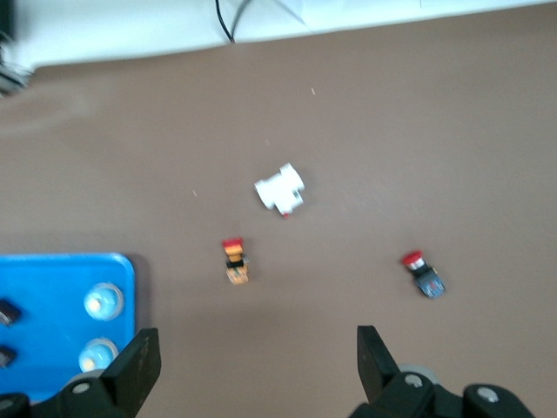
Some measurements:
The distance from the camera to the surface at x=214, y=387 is 61.3 centimetres.
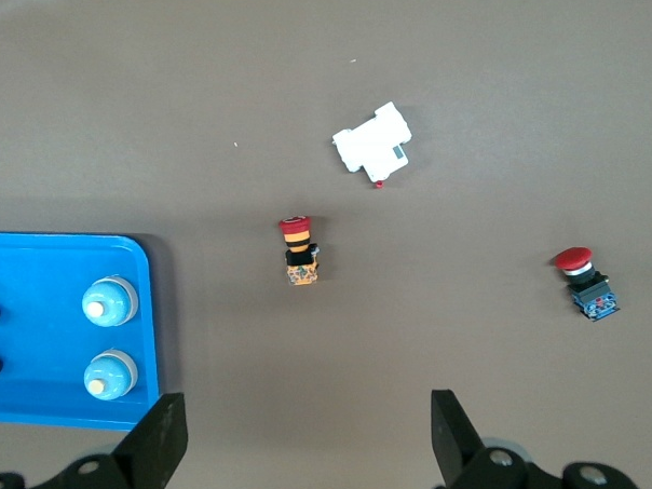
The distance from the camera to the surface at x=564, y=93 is 44.3 centimetres.
